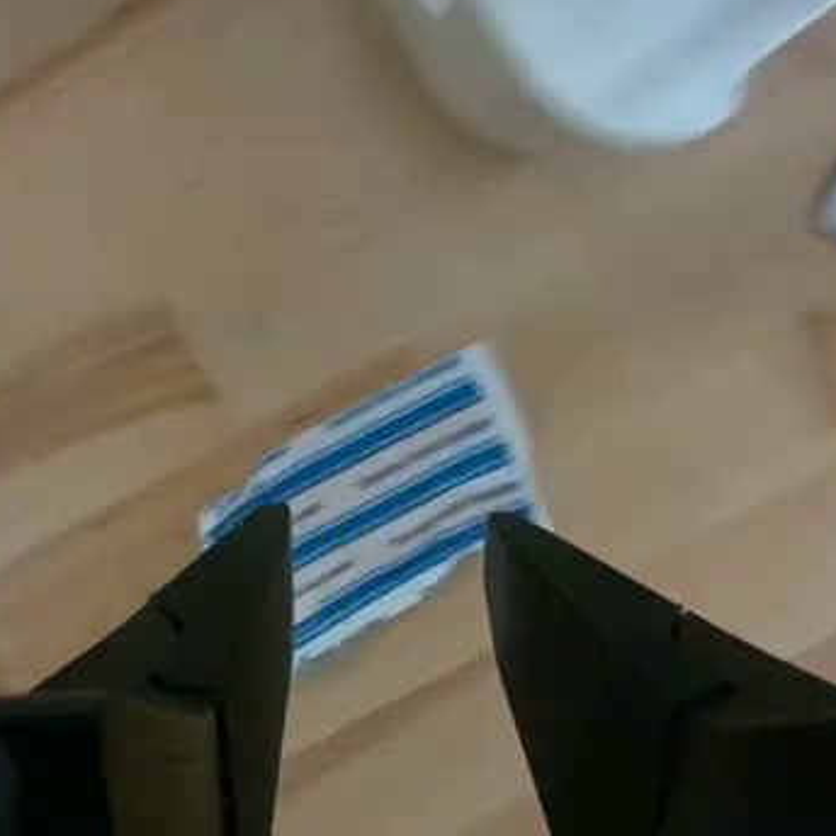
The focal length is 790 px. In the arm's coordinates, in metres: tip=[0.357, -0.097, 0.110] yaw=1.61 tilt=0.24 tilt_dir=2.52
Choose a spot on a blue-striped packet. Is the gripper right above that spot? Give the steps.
Blue-striped packet: at (394, 479)
Spot straight below the gripper: (314, 422)
Gap right in the picture ≈ 0.020 m
Gap up in the picture ≈ -0.015 m
Picture right, in the arm's axes = (cos(yaw), sin(yaw)) = (cos(1.61), sin(1.61)) = (-0.039, 0.999)
Picture up, in the arm's axes = (-sin(yaw), cos(yaw)) = (-0.999, -0.039)
Move = gap right × picture right + gap up × picture up = 0.020 × (-0.039, 0.999) + (-0.015) × (-0.999, -0.039) = (0.014, 0.021) m
New position = tip + move = (0.357, -0.097) + (0.014, 0.021) = (0.371, -0.076) m
Distance to move = √(0.014² + 0.021²) = 0.025 m
Lined up (within 0.02 m)? 0.025 ≥ 0.02, so no
